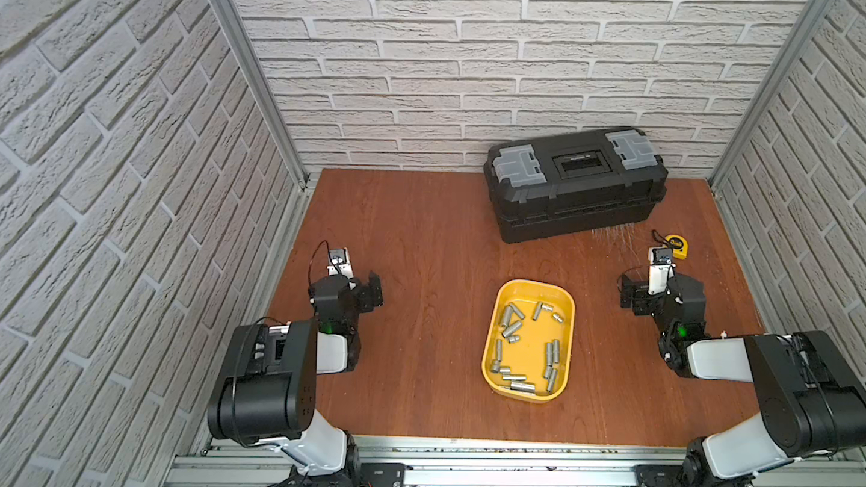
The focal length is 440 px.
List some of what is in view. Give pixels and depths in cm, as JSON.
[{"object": "black plastic toolbox", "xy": [549, 188], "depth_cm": 97.4}]
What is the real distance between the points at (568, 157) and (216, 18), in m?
0.799
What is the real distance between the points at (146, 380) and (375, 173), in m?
0.713
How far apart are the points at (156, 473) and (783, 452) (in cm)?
94.0
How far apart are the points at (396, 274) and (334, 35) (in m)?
0.551
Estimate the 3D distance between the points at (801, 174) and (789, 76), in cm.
23.1
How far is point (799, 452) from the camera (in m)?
0.455
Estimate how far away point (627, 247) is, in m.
1.092
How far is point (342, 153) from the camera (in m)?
1.210
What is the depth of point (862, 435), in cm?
45.2
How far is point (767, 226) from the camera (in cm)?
105.6
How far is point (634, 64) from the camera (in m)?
1.006
